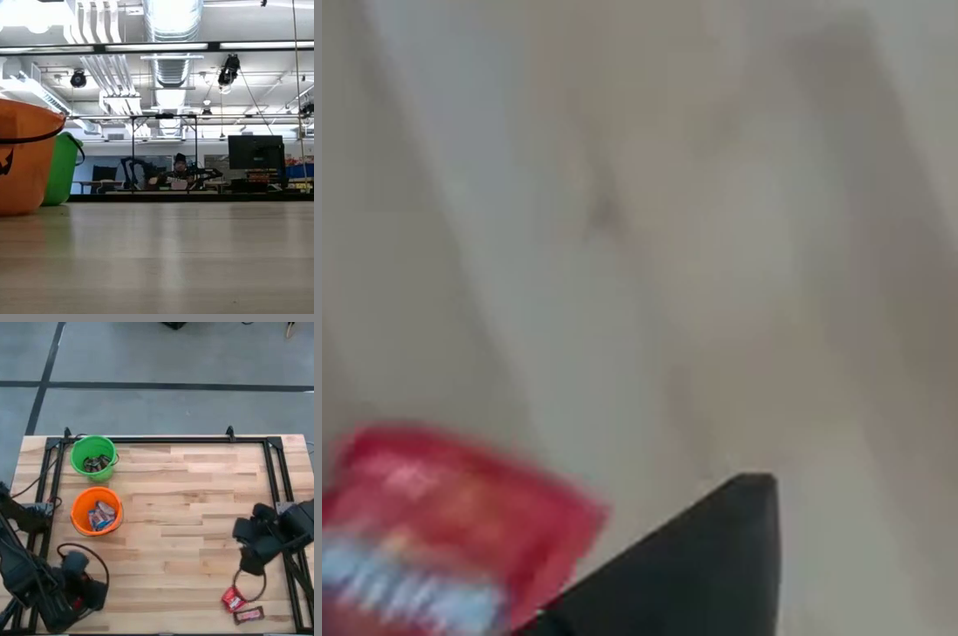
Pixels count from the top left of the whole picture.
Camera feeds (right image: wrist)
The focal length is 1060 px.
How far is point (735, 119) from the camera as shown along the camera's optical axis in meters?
0.315

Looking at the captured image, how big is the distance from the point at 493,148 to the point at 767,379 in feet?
0.339

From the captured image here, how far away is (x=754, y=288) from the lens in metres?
0.315

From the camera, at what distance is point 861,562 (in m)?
0.311

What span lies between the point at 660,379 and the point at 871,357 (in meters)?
0.063

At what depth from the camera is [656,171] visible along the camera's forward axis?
0.320m

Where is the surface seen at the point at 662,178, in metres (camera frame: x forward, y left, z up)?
(0.320, -0.008, 0.041)

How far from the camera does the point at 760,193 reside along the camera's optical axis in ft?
1.030

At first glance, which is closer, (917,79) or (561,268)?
(917,79)

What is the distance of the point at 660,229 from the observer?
32.0 cm

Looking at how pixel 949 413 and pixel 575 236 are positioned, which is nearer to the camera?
pixel 949 413

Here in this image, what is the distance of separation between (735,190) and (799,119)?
0.028 meters

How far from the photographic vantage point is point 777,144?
0.312 metres

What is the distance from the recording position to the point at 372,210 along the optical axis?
1.108 feet

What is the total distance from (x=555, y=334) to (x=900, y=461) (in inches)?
4.26

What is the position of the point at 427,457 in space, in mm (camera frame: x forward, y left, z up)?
(327, 57, -40)
